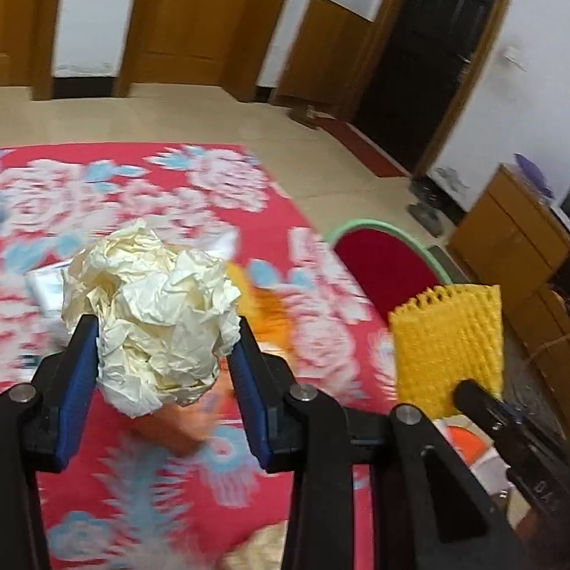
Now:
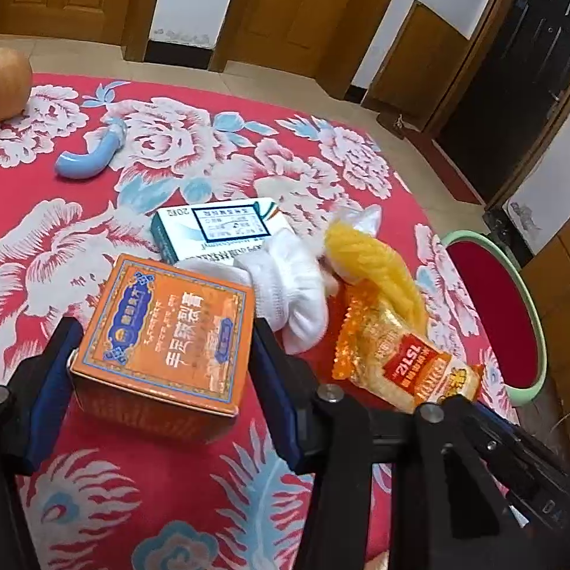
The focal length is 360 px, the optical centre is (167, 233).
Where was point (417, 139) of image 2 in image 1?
[331, 126]
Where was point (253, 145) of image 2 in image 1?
[121, 189]
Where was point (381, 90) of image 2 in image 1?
[288, 86]
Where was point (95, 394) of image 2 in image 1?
out of view
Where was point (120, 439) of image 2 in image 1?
hidden
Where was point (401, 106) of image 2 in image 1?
[311, 97]
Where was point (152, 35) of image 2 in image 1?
[56, 71]
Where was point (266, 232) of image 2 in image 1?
hidden
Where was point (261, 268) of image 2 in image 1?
hidden
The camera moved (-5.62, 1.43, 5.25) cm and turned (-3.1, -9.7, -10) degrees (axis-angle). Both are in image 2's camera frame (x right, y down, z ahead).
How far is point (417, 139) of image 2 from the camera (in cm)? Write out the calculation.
Same point in image 1: (331, 126)
Lens distortion: too large to triangulate
Estimated depth ≈ 208.2 cm
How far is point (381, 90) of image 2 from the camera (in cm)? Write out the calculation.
Same point in image 1: (288, 86)
Lens distortion: too large to triangulate
Estimated depth ≈ 203.1 cm
